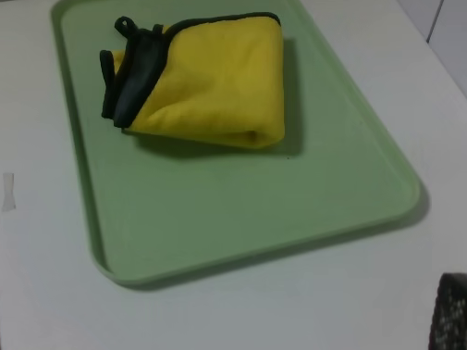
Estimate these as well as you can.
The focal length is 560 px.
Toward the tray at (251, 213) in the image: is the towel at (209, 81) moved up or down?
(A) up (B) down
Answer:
B
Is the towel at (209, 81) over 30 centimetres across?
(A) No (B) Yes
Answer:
A
